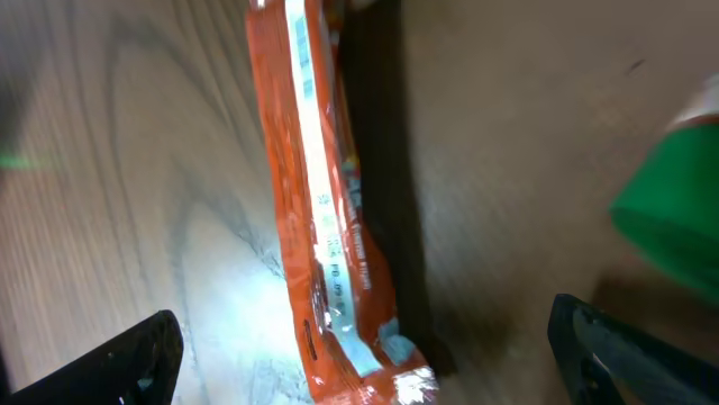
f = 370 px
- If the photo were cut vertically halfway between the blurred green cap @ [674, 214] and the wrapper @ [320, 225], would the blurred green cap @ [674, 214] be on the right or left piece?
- Right
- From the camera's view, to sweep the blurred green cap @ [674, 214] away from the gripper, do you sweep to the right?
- Yes
